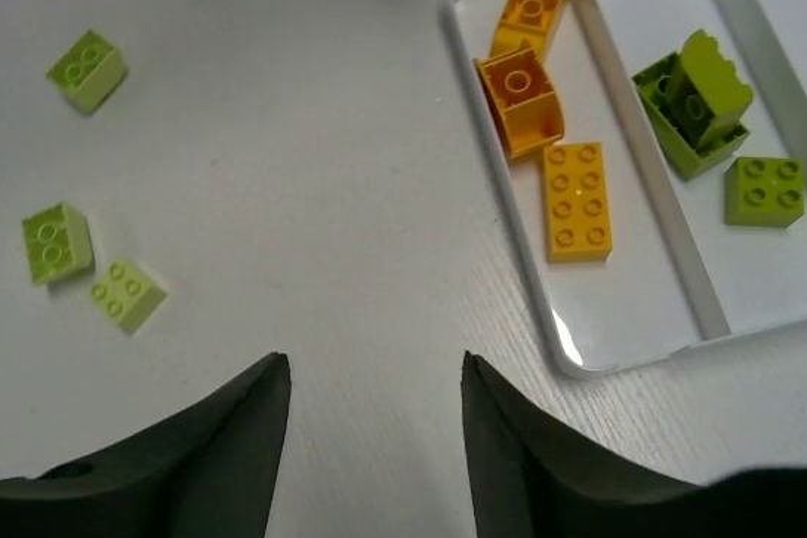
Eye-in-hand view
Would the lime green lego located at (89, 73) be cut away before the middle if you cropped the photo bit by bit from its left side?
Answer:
yes
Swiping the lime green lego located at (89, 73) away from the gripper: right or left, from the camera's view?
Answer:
left
